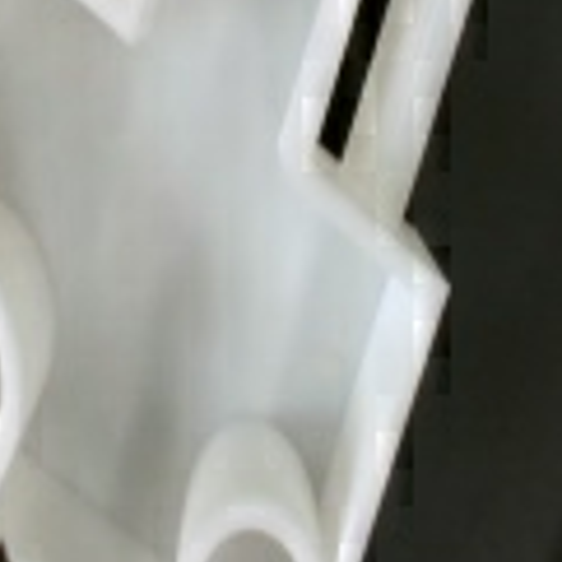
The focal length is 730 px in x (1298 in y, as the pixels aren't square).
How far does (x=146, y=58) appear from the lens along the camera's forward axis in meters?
0.16

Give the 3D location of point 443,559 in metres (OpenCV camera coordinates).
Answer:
(0.040, 0.039, 0.184)

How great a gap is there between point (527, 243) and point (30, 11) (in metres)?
0.12

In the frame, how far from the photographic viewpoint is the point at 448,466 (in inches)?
7.11

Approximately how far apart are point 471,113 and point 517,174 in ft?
0.05

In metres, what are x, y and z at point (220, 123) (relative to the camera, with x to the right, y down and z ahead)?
(-0.013, -0.020, 0.162)

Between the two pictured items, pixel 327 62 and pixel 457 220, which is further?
pixel 457 220

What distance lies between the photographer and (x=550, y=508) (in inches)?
7.22

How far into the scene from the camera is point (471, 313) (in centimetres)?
17.5

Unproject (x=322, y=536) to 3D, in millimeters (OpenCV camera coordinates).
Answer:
(9, 32, 164)

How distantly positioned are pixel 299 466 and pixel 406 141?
1.92 inches

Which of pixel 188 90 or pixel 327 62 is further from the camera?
pixel 188 90

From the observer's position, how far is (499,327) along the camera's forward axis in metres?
0.18

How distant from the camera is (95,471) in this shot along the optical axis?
0.567 ft

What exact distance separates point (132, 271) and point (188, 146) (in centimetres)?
2.1

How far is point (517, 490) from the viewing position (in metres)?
0.18

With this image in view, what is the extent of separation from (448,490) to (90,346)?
0.09 m

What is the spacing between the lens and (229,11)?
159 millimetres

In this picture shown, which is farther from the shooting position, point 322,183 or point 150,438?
point 150,438

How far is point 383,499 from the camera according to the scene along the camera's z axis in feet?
0.59
